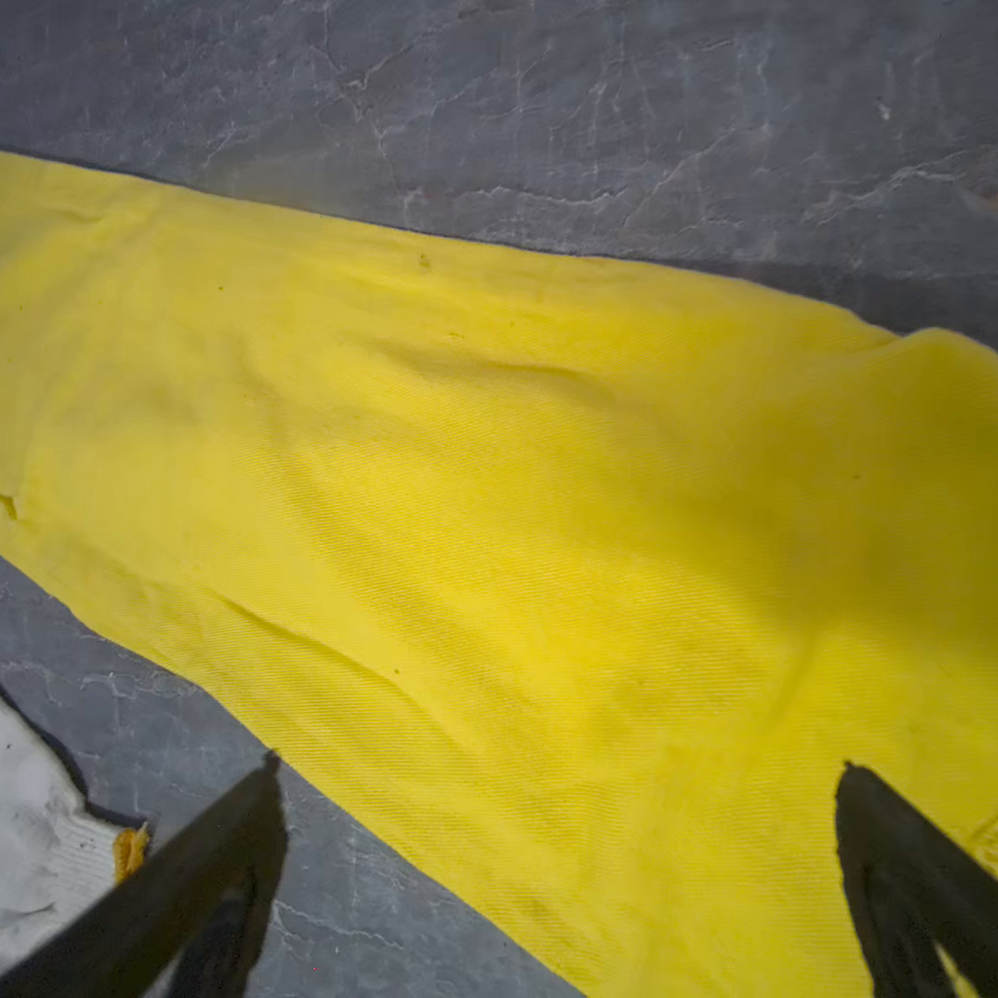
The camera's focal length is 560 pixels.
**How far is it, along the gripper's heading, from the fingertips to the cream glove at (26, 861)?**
0.119m

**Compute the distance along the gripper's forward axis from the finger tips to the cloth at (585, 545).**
0.107m

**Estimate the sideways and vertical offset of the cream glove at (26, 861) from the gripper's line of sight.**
left by 0.283m and down by 0.212m

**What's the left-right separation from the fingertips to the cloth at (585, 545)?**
right by 0.011m

